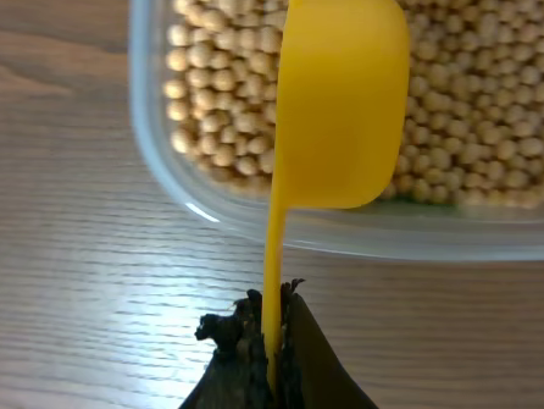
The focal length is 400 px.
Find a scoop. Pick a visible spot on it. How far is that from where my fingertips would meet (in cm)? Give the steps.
Where the fingertips would meet: at (258, 332), depth ≈ 9.5 cm
Scoop: at (345, 38), depth ≈ 9.0 cm
Ahead = object depth - fingertip depth = 9.0 - 9.5 = -0.5 cm
Right of the fingertips ≈ 2.0 cm
Down from the fingertips ≈ -6.9 cm
Distance = sqrt(ahead^2 + right^2 + down^2) = sqrt((-0.5)^2 + 2.0^2 + (-6.9)^2) = 7.2 cm
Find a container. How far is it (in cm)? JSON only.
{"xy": [398, 231], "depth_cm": 12.1}
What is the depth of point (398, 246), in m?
0.121
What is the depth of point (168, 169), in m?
0.115
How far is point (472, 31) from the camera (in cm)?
13.8
